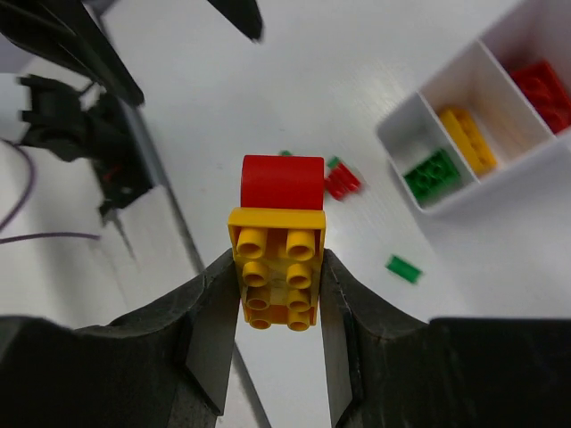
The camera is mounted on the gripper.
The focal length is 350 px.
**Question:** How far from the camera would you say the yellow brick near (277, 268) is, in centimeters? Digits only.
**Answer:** 13.0

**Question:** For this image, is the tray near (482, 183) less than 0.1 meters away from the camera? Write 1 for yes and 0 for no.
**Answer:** 0

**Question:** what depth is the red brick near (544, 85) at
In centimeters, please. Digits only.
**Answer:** 28.2

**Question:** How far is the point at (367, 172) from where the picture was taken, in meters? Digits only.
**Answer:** 0.393

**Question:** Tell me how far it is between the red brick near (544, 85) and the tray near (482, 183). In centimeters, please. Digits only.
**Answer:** 10.3

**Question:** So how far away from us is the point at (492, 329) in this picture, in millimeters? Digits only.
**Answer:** 33

